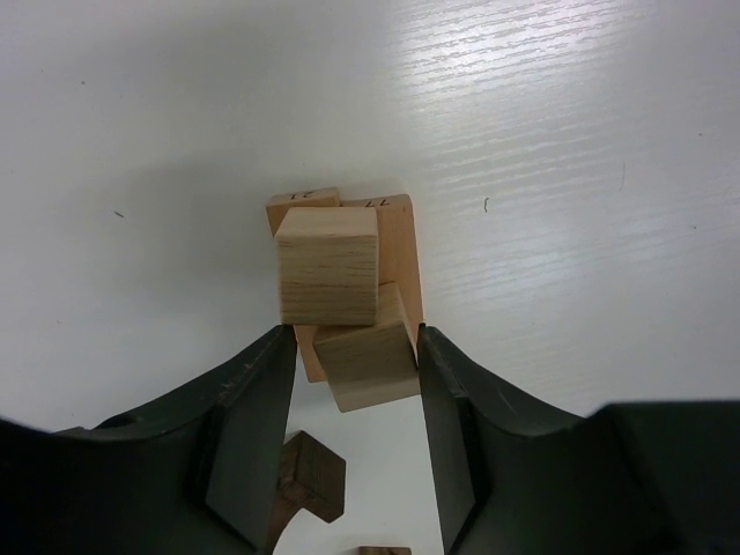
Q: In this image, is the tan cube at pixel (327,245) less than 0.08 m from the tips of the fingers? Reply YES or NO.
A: YES.
